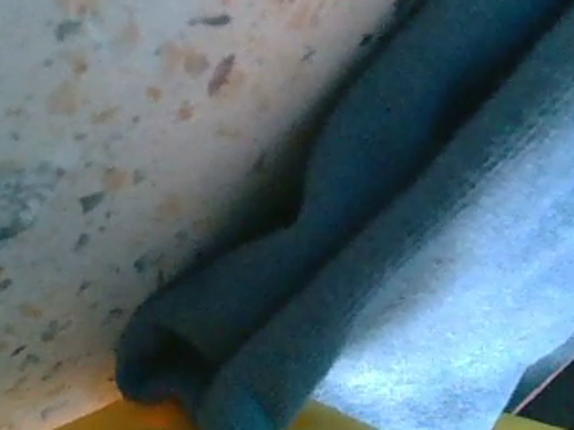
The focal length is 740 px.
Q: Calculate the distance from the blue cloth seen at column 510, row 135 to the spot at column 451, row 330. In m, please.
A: 0.049
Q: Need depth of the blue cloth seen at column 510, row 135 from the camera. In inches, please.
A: 2.9
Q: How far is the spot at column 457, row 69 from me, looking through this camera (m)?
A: 0.075
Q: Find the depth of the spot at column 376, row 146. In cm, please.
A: 7.7
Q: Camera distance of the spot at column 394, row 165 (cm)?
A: 7.8
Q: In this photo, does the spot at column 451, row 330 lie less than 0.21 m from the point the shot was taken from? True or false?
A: True
